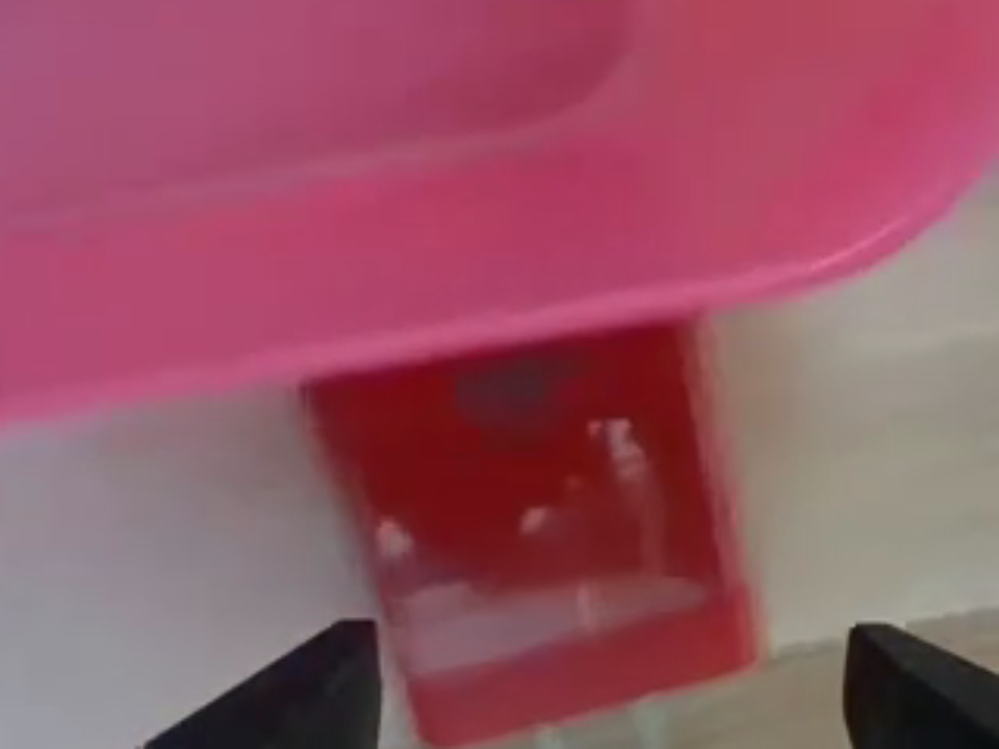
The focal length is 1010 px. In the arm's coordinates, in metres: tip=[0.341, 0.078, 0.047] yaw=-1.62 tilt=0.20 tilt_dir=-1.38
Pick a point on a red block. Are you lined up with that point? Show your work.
Red block: pixel (538, 522)
Going straight down, the gripper lands at: (578, 630)
Offset right in the image ≈ -0.006 m
Offset up in the image ≈ 0.014 m
Image right, in the arm's axes = (cos(yaw), sin(yaw)) = (cos(-1.62), sin(-1.62)) = (-0.049, -0.999)
Image up, in the arm's axes = (-sin(yaw), cos(yaw)) = (0.999, -0.049)
Move = offset right × image right + offset up × image up = -0.006 × (-0.049, -0.999) + 0.014 × (0.999, -0.049) = (0.014, 0.005) m
Target = tip + move = (0.341, 0.078) + (0.014, 0.005) = (0.355, 0.083) m
Distance to move = √(0.014² + 0.005²) = 0.015 m
Lined up (within 0.02 m)? 0.015 < 0.02, so yes
